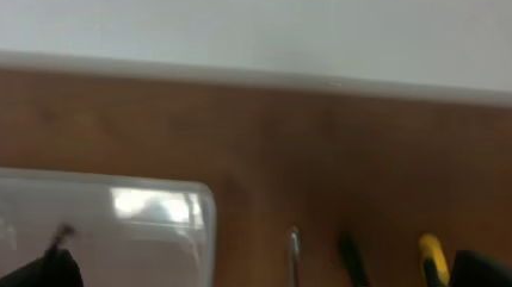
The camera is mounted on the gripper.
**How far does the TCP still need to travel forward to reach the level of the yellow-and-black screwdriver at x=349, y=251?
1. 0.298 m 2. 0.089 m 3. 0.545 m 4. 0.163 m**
1. 0.298 m

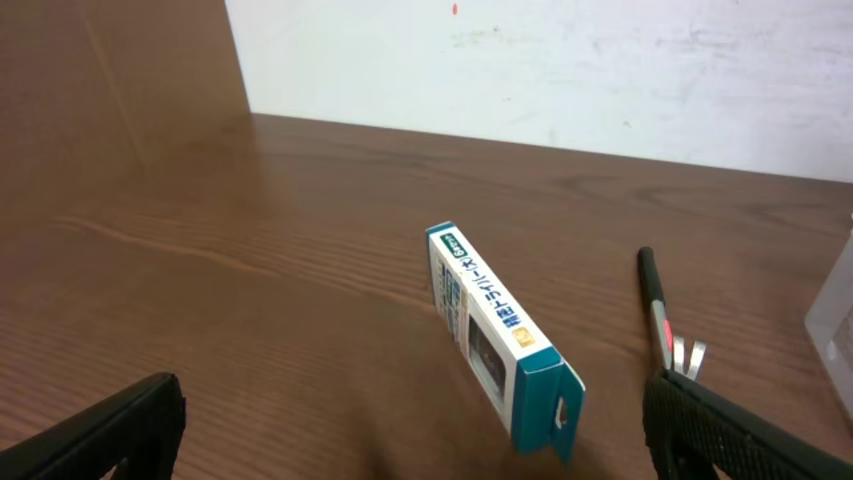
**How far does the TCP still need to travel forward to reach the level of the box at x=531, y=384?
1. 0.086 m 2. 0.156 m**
1. 0.086 m

